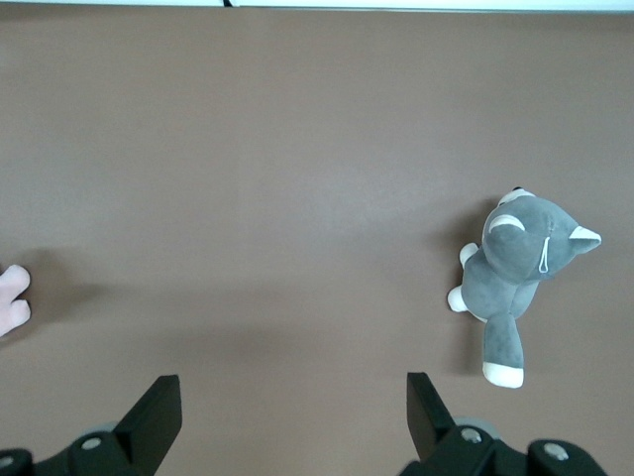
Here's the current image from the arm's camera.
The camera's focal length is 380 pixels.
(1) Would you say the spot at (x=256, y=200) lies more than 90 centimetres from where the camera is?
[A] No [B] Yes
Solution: A
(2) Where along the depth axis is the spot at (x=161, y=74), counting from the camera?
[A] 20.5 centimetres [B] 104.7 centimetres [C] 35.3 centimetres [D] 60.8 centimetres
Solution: D
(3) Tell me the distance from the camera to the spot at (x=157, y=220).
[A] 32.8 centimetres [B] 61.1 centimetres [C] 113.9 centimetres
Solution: B
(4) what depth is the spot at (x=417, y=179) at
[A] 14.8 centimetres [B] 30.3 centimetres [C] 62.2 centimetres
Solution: C
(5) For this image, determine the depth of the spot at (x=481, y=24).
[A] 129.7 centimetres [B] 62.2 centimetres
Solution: B
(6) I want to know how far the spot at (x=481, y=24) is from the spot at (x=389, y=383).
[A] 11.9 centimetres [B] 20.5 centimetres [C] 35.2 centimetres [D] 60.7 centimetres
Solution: D
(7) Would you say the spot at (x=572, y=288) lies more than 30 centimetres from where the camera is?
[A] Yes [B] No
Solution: A
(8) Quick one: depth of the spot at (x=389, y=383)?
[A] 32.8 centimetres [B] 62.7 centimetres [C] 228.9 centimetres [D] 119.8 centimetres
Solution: B
